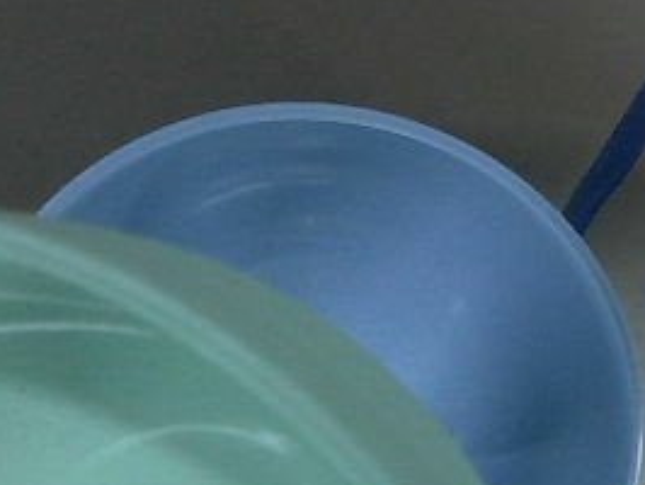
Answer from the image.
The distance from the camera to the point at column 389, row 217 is 28.2 cm.
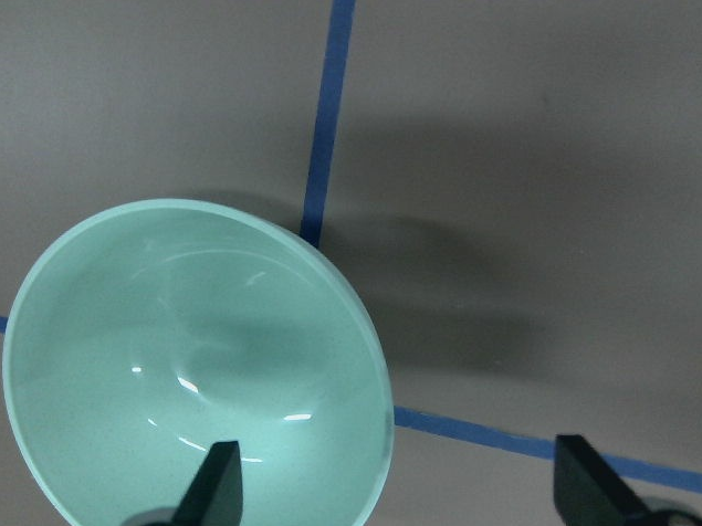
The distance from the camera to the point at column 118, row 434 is 21.9 cm.
